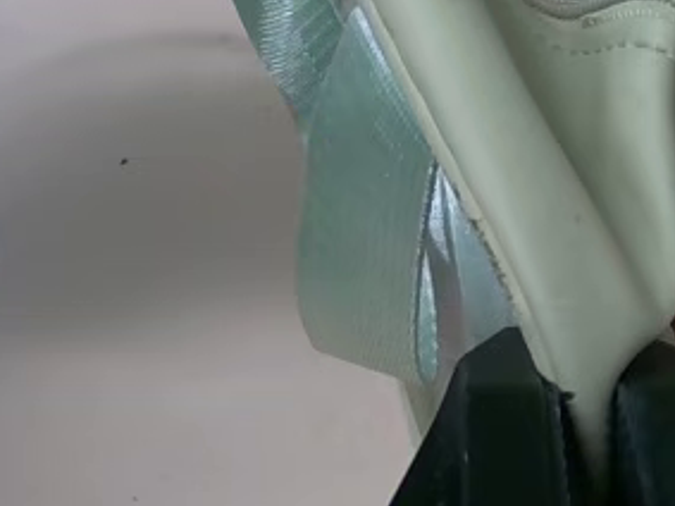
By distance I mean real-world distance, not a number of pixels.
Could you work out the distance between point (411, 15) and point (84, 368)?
190 millimetres.
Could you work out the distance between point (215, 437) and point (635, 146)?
167 millimetres.
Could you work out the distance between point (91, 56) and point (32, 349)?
108 millimetres.
